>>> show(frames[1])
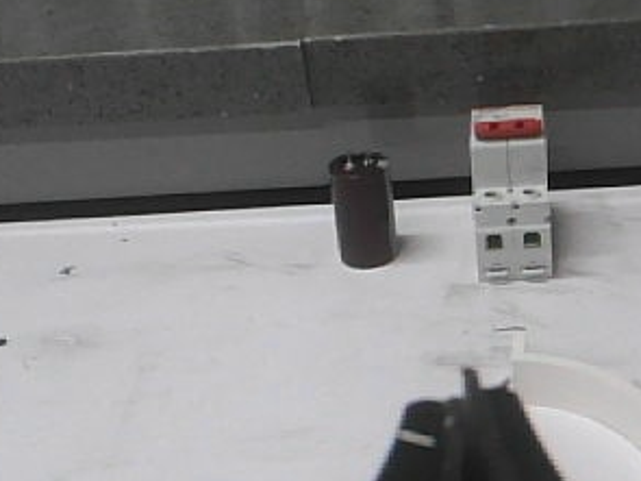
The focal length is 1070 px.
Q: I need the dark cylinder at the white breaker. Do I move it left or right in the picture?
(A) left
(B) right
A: B
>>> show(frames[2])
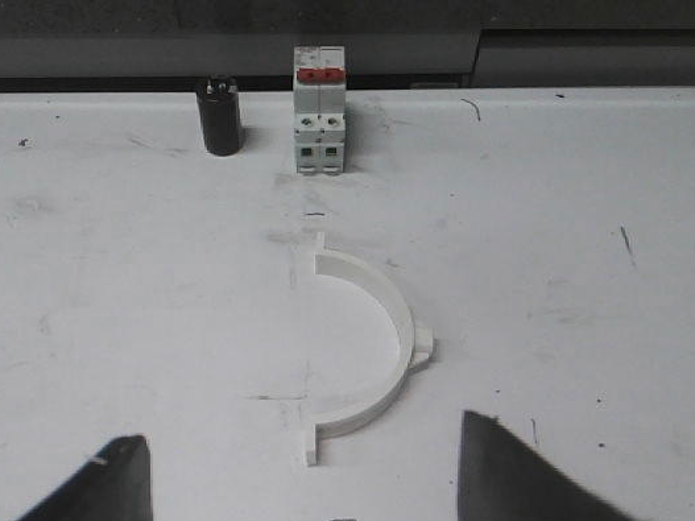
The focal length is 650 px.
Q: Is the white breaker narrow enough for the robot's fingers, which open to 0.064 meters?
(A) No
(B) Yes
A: B
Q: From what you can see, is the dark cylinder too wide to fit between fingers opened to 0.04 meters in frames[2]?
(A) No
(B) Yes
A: A
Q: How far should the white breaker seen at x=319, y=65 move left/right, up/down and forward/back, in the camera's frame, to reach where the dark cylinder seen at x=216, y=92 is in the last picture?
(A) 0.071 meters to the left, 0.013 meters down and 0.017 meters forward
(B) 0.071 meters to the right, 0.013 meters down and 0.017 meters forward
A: A
